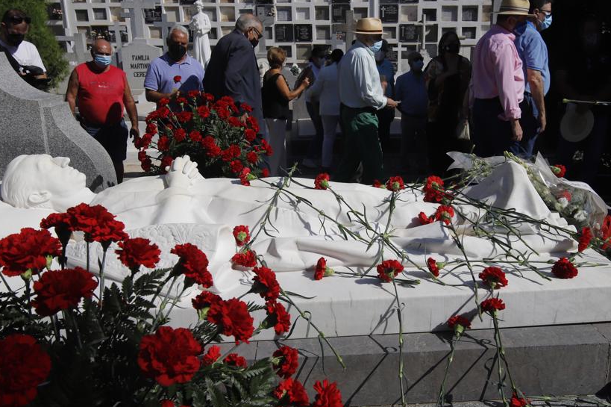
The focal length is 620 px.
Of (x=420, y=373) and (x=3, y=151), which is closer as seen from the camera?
(x=420, y=373)

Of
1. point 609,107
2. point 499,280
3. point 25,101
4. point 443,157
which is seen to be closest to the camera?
point 499,280

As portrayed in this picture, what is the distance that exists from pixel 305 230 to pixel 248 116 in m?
1.62

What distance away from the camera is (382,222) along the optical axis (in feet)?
9.73

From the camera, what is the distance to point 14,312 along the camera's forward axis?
147cm

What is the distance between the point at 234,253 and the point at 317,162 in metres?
4.95

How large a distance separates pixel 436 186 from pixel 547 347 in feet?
3.54

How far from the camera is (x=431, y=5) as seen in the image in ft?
57.9

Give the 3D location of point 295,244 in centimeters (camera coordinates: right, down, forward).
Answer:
(-4, 18, 271)

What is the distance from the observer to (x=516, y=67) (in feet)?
13.1

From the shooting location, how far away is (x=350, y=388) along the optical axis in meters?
2.33

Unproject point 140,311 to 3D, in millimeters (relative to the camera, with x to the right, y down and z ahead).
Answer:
(-380, 250, 1479)

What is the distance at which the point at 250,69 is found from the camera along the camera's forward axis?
15.6 feet

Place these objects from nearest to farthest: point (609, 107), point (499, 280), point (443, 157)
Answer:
point (499, 280), point (609, 107), point (443, 157)

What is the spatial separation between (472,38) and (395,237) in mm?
15995

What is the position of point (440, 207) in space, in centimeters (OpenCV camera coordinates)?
(63, 2, 285)

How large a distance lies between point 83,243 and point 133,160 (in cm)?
489

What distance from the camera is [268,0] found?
59.2ft

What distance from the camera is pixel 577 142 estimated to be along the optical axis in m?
4.91

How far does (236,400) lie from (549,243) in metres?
1.76

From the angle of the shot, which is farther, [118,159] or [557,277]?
[118,159]

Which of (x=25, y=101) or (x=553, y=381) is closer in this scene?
(x=553, y=381)

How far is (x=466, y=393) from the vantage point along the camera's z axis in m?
2.37
